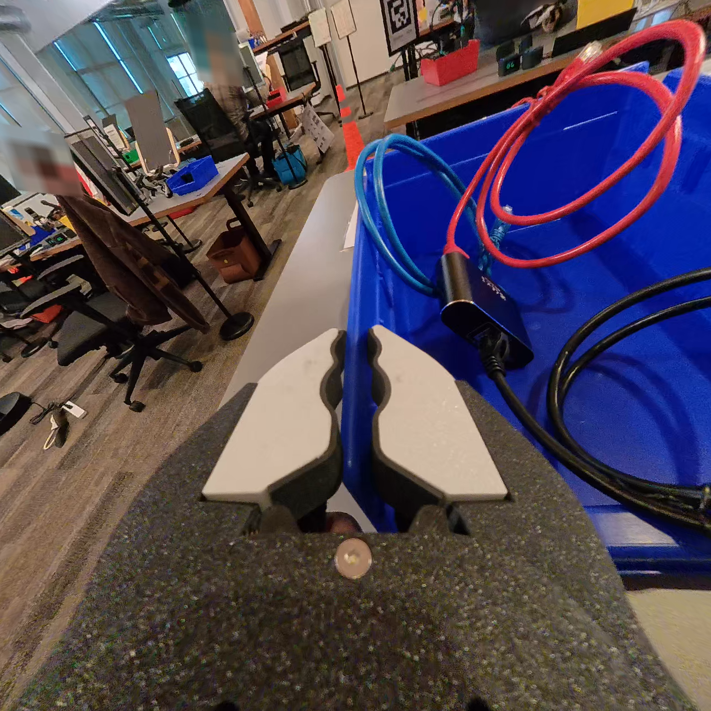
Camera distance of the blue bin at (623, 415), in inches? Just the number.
6.7
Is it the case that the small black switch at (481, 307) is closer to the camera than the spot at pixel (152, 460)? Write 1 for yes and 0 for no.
1
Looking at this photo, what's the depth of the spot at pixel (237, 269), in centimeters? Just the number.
235.6
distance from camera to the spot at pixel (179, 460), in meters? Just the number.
0.070
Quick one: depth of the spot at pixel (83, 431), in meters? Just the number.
1.776
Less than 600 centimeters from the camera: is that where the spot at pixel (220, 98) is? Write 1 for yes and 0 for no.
1
